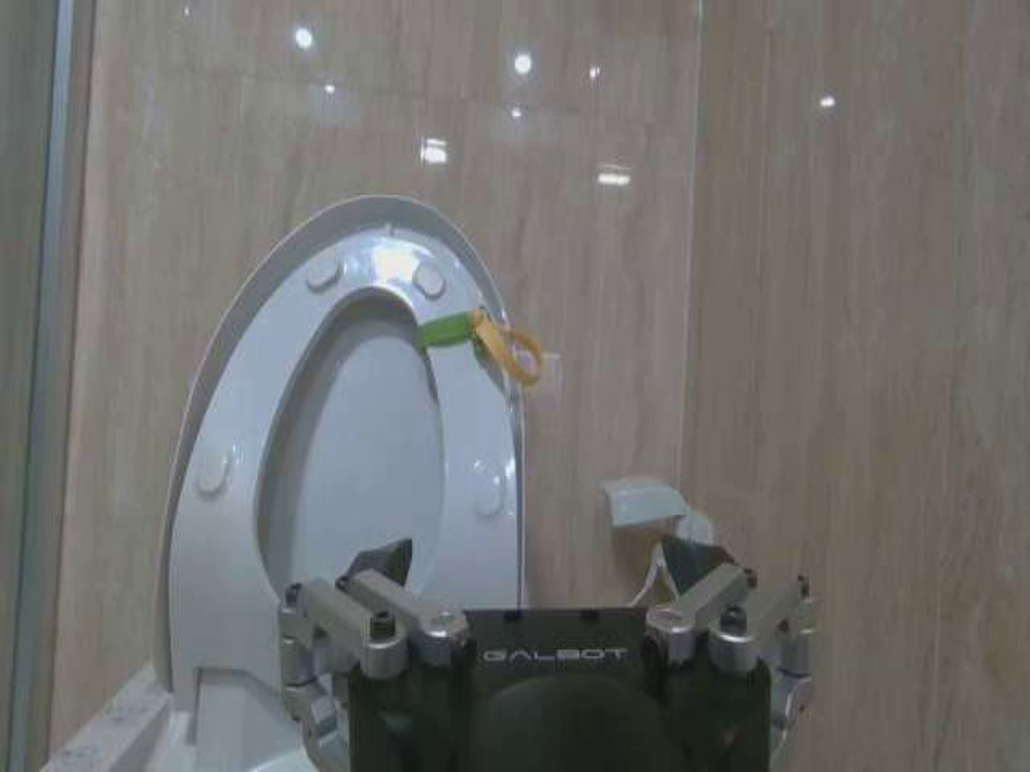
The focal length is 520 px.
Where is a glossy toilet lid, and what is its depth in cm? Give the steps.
Pixel: (333, 441)
Opposite edges: (177, 451), (520, 451)
Size in pixels = 520 - 177 = 343 px
Actual size ≈ 37.1 cm
Distance = focal length · actual size / size in pixels = 520 · 37.1 / 343 = 56.2 cm
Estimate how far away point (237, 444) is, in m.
0.561
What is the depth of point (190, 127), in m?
0.906
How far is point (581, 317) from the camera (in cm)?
90.4
